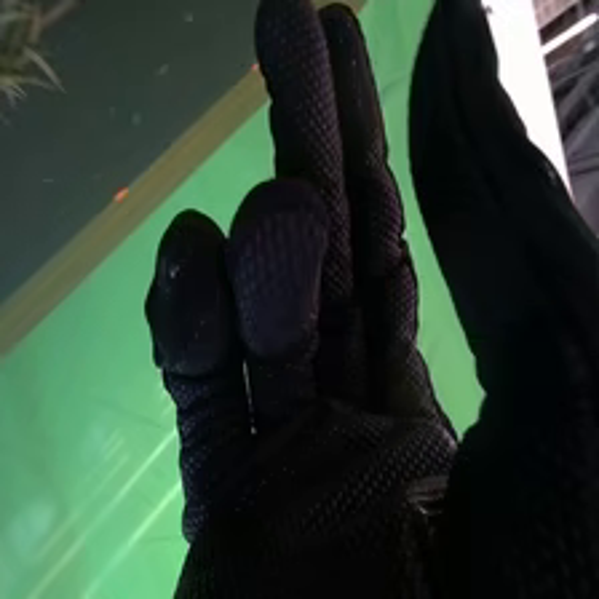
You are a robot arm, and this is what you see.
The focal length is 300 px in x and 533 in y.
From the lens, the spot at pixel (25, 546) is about 71 cm away.
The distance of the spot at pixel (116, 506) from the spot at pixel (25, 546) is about 19 cm.
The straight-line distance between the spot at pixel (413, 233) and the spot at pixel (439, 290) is 15 cm.
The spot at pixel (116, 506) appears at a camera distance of 77 cm.
